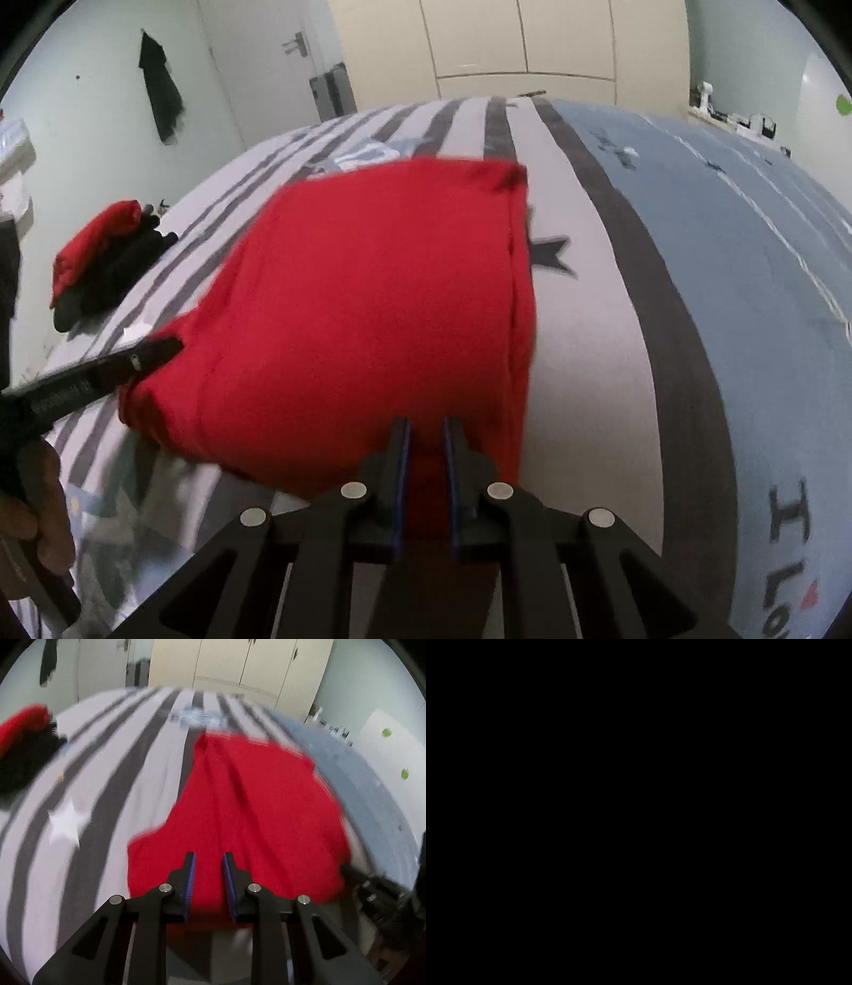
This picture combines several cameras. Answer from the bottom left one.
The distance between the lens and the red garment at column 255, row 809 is 162 mm.
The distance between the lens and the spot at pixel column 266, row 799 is 176 mm.
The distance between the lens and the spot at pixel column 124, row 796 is 195 mm.
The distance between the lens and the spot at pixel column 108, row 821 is 167 mm.
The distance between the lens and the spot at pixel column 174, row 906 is 66 mm.
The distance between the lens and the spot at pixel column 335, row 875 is 129 mm.
